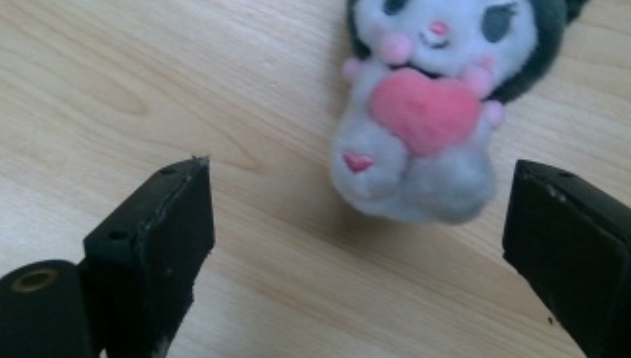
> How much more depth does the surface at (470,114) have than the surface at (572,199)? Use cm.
3.4 centimeters
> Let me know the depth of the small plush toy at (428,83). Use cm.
11.5 centimeters
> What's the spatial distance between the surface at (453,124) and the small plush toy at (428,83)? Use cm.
1.4 centimeters
